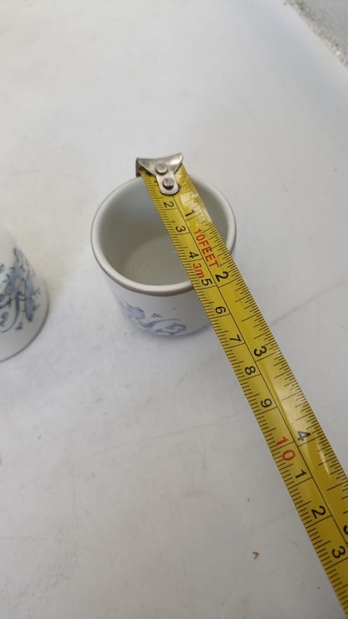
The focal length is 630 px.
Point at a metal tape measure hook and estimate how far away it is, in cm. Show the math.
Pixel: (162, 171)
Opposite edges: (138, 157), (179, 185)
Span in the image = sqrt((179 - 138)^2 + (185 - 157)^2) = 50 px
Actual span ≈ 1.8 cm
Depth = focal length * actual span / span in the image = 630 * 1.8 / 50 = 22.7 cm
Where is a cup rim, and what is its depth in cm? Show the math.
Pixel: (147, 286)
Opposite edges: (99, 264), (234, 216)
Span in the image = sqrt((234 - 99)^2 + (264 - 216)^2) = 143 px
Actual span ≈ 4.8 cm
Depth = focal length * actual span / span in the image = 630 * 4.8 / 143 = 21.1 cm
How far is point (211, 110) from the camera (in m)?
0.313
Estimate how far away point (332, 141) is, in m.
0.295
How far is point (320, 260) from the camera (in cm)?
26.3
